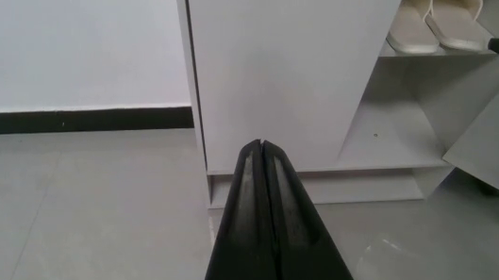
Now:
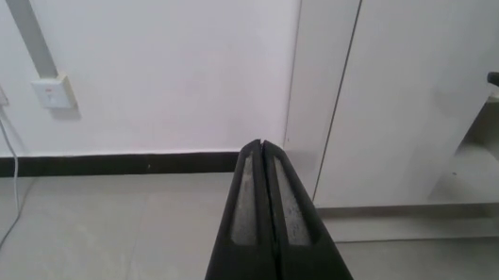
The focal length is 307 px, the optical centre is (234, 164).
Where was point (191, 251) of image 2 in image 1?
[92, 216]
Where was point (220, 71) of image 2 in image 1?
[108, 13]
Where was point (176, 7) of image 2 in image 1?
out of view
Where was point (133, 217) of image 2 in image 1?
[37, 179]
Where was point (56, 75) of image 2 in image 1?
out of view
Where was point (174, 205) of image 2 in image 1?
[84, 166]
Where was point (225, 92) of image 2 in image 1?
[122, 39]
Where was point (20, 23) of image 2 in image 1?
out of view
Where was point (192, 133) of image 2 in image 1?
[98, 87]
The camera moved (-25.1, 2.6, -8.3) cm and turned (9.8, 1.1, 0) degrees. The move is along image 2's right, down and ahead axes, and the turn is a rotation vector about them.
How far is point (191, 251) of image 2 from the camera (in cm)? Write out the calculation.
Match in image 1: (92, 216)
Lens distortion: small
Without the rotation = (92, 216) rotated by (-9.8, -1.1, 0) degrees = (78, 273)
Parallax in x = 78 - 191 = -113 px
Pixels from centre = 78 - 234 = -156 px
Depth = (focal length × move right - pixels from centre × move ahead) / parallax = (307 × (-25.1) - (-156) × (-8.3)) / (-113) = (-7705.7 - 1294.8) / (-113) = -9000.5 / (-113) = 79.7 cm
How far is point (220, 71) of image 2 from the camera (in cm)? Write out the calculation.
Match in image 1: (108, 13)
Lens distortion: small
Without the rotation = (108, 13) rotated by (-9.8, -1.1, 0) degrees = (110, 73)
Parallax in x = 110 - 220 = -110 px
Pixels from centre = 110 - 234 = -124 px
Depth = (focal length × move right - pixels from centre × move ahead) / parallax = (307 × (-25.1) - (-124) × (-8.3)) / (-110) = (-7705.7 - 1029.2) / (-110) = -8734.9 / (-110) = 79.4 cm
